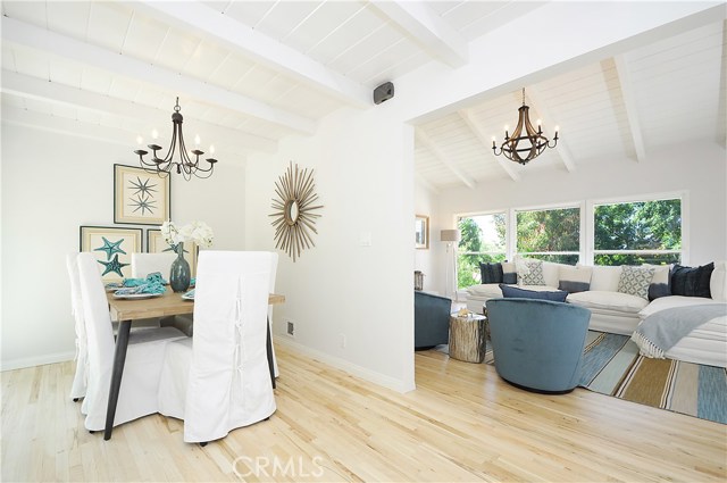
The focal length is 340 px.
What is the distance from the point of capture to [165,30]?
207 cm

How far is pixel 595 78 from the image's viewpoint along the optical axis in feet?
12.1

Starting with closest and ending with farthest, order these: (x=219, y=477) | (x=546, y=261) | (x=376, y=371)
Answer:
(x=219, y=477) < (x=376, y=371) < (x=546, y=261)

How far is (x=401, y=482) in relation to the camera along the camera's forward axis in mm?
1546

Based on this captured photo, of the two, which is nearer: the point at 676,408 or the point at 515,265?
the point at 676,408

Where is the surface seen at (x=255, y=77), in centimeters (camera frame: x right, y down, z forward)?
(-85, -129, 266)

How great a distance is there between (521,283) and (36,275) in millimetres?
6226

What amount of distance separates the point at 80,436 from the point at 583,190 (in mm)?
6630

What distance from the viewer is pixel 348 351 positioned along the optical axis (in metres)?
3.02

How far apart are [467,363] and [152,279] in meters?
2.82

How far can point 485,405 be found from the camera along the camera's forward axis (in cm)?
234

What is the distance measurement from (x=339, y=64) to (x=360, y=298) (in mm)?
1858

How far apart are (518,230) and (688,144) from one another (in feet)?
8.46

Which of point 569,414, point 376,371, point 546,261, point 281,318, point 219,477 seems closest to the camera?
point 219,477

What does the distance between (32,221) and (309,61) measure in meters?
3.01

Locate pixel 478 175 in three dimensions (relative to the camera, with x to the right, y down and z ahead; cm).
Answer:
(224, -128, 657)

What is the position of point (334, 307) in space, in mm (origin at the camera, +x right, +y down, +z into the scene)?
(-274, 622, 3189)

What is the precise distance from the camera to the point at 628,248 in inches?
205

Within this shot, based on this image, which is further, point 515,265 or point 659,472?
point 515,265

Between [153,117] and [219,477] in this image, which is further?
[153,117]

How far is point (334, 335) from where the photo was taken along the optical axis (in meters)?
3.17

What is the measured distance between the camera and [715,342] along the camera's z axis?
3057 millimetres

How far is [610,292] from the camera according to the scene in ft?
15.2
